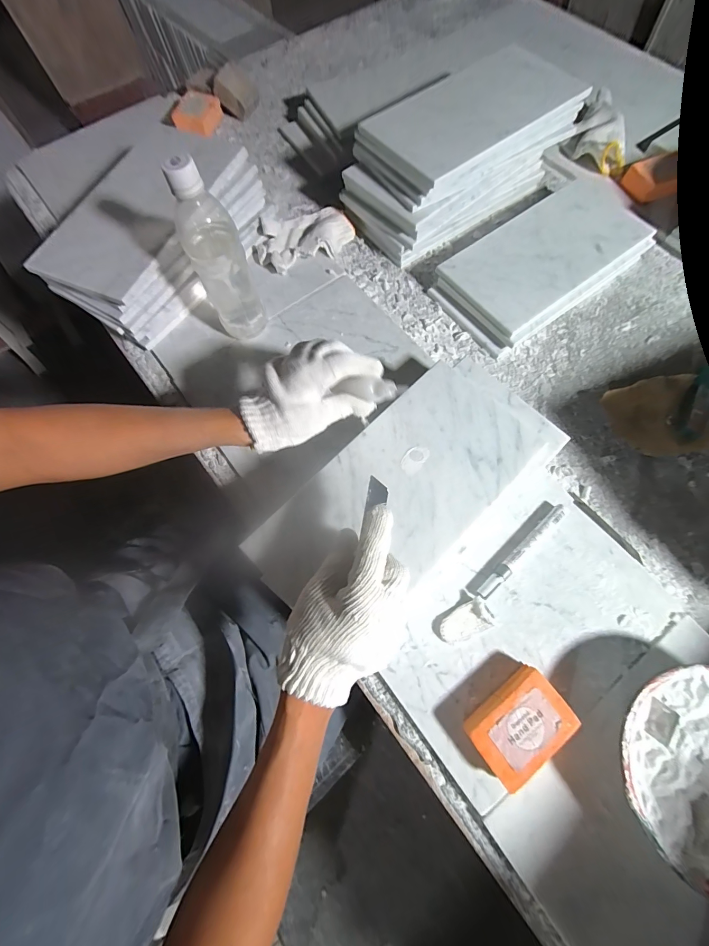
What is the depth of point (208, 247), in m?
0.399
